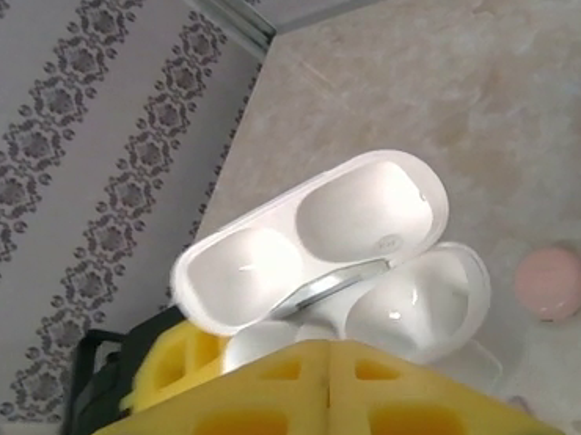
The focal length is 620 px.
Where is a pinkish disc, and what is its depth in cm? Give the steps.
Position in the image: (551, 277)
Endpoints: (551, 247), (551, 319)
Apparent span = 319 − 247 = 72 px
Physical span ≈ 4.7 cm
Distance from the camera = focal length × physical span ÷ apparent span = 620 × 4.7 ÷ 72 = 40.5 cm
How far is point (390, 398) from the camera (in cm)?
7.2
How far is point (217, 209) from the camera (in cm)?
76.2
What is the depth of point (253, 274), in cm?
12.5
